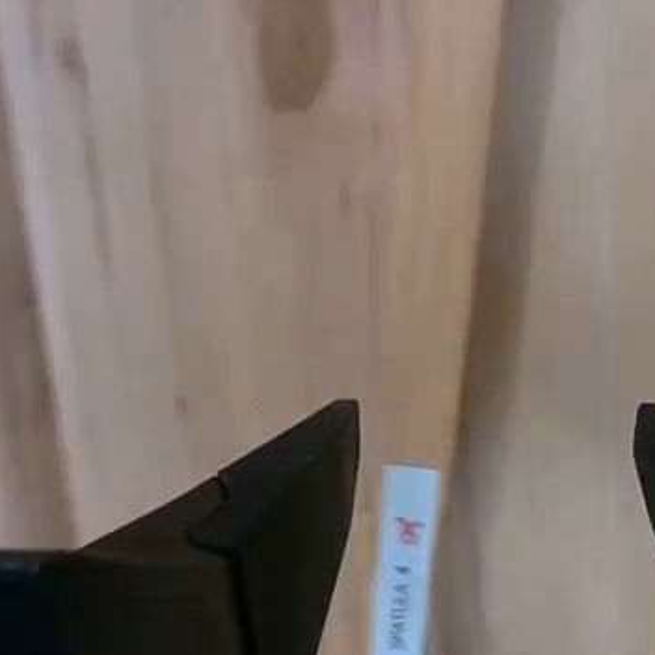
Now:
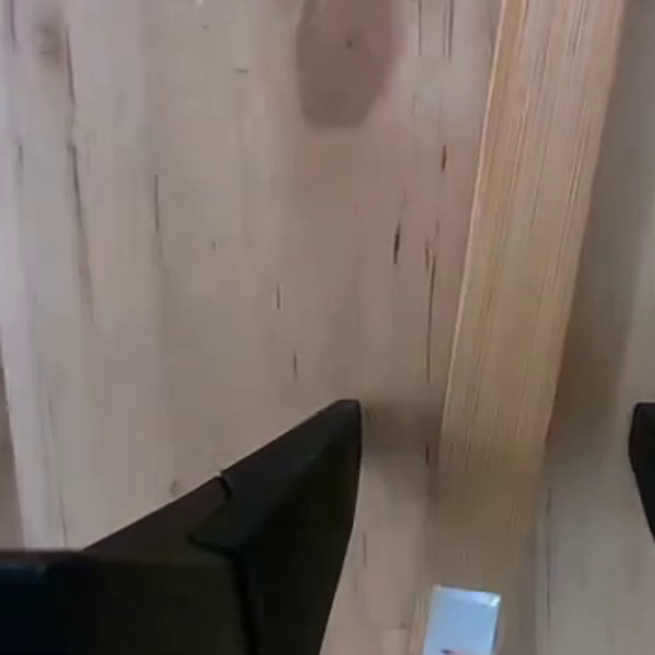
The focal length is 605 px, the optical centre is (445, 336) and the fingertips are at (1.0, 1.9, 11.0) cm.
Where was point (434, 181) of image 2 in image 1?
[370, 148]
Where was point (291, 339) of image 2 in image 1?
[268, 297]
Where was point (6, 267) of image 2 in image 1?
[43, 244]
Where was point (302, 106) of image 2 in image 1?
[265, 96]
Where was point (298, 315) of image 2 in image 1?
[273, 270]
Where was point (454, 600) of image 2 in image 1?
[401, 475]
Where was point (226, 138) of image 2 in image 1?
[209, 125]
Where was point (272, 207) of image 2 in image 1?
[248, 179]
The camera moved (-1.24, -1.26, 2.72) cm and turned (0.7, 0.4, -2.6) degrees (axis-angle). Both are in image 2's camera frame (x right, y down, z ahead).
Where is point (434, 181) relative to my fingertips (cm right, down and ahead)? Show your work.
Same point in image 1: (370, 148)
Lens distortion: small
Without the rotation = (370, 148) rotated by (-0.7, -0.4, 2.6) degrees = (374, 153)
Parallax in x = 374 - 434 = -60 px
Pixels from centre = 374 - 445 = -71 px
Depth = (focal length * move right - pixels from centre * move ahead) / parallax = (605 * (-1.24) - (-71) * 2.72) / (-60) = (-750.2 - (-193.12)) / (-60) = -557.08 / (-60) = 9.3 cm
Right of the camera = (x - centre x) * depth / focal length = (434 - 445) * 9.3 / 605 = -0.2 cm
Down from the camera = (y - centre y) * depth / focal length = (181 - 336) * 9.3 / 605 = -2.4 cm
Offset = (right, down, depth) - fingertips = (-0.2, -2.4, 9.3) - (1.0, 1.9, 11.0) = (-1.2, -4.3, -1.7) cm
Between the fingers? no
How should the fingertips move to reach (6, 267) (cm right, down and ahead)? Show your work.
Same point in image 1: (43, 244)
Lens distortion: small
Without the rotation = (43, 244) rotated by (-0.7, -0.4, 2.6) degrees = (42, 233)
Parallax in x = 42 - 6 = 36 px
Pixels from centre = 42 - 445 = -403 px
Depth = (focal length * move right - pixels from centre * move ahead) / parallax = (605 * (-1.24) - (-403) * 2.72) / 36 = (-750.2 - (-1096.16)) / 36 = 345.96 / 36 = 9.6 cm
Right of the camera = (x - centre x) * depth / focal length = (6 - 445) * 9.6 / 605 = -7.0 cm
Down from the camera = (y - centre y) * depth / focal length = (267 - 336) * 9.6 / 605 = -1.1 cm
Offset = (right, down, depth) - fingertips = (-7.0, -1.1, 9.6) - (1.0, 1.9, 11.0) = (-8.0, -3.0, -1.4) cm
Between the fingers? no
